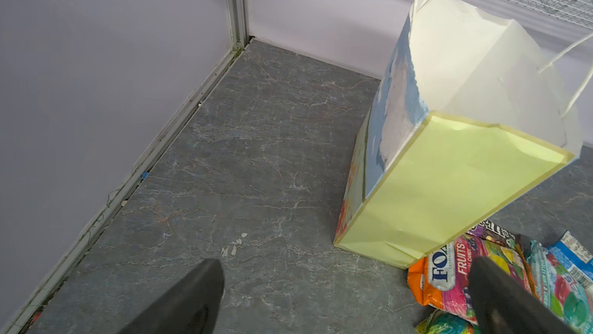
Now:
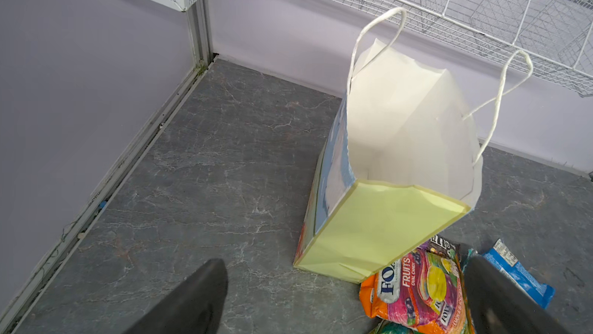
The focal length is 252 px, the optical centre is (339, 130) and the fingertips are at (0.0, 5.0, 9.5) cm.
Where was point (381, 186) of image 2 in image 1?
[459, 122]
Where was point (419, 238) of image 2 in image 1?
[493, 204]
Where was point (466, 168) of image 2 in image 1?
[553, 121]
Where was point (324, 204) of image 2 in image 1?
[378, 160]
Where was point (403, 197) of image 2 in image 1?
[485, 140]
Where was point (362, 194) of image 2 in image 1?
[434, 133]
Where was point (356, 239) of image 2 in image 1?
[414, 205]
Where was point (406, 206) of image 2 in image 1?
[486, 154]
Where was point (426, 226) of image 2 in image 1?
[508, 186]
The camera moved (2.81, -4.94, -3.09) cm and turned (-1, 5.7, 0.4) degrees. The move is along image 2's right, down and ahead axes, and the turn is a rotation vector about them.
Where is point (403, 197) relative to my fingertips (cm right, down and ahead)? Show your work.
Match in image 1: (485, 140)
Lens distortion: small, but non-square pixels can throw off triangulation
Depth by eye ≈ 21.4 cm
Right of the camera ≈ 5.5 cm
Down from the camera ≈ 5.2 cm
Offset = (right, down, depth) − fingertips = (5.5, 5.2, 21.4) − (0.0, 5.0, 9.5) = (5.5, 0.2, 11.9) cm
Would closing now pinch that exact spot? no
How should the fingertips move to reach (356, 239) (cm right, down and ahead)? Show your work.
Match in image 1: (414, 205)
Lens distortion: small, but non-square pixels can throw off triangulation
Depth by eye ≈ 27.7 cm
Right of the camera ≈ 1.9 cm
Down from the camera ≈ 11.1 cm
Offset = (right, down, depth) − fingertips = (1.9, 11.1, 27.7) − (0.0, 5.0, 9.5) = (1.9, 6.1, 18.2) cm
Would closing now pinch that exact spot? no
